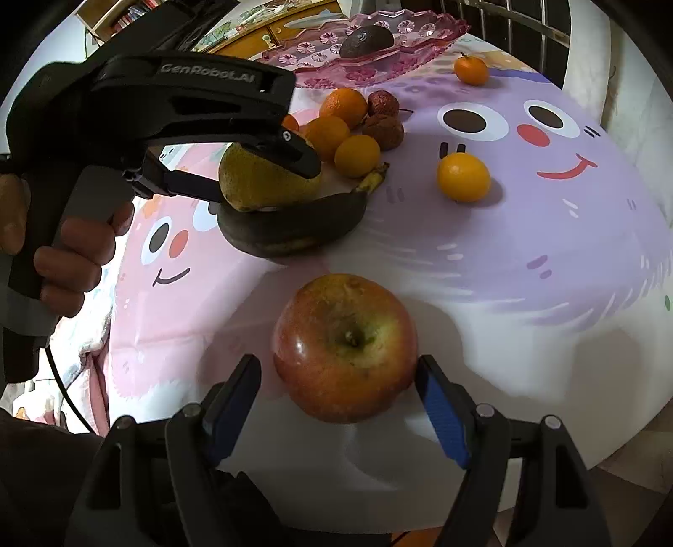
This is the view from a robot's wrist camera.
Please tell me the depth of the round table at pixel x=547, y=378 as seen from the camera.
~3.9in

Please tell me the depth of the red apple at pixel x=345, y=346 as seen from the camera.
~3.6in

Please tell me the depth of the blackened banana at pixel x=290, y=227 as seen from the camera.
~6.0in

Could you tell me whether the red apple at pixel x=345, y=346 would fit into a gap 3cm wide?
no

